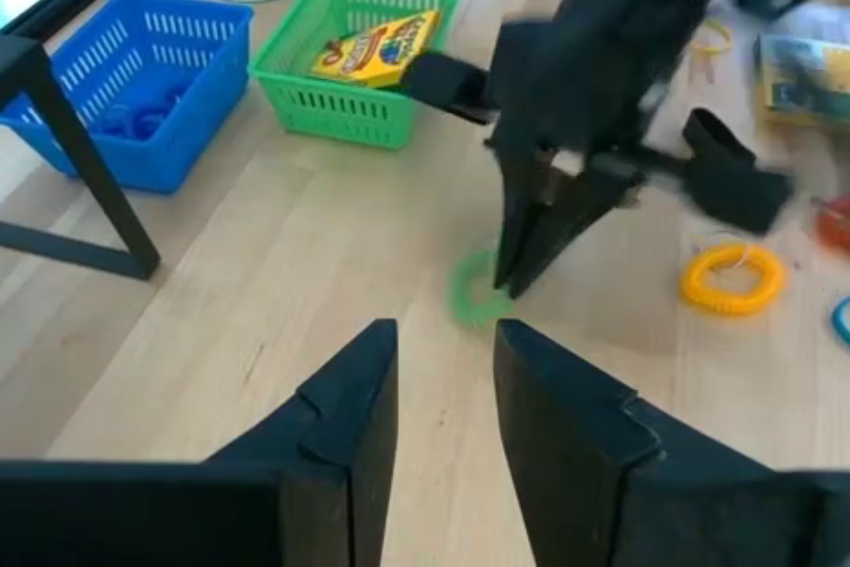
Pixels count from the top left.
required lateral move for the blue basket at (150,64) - Left
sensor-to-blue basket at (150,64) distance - 47 cm
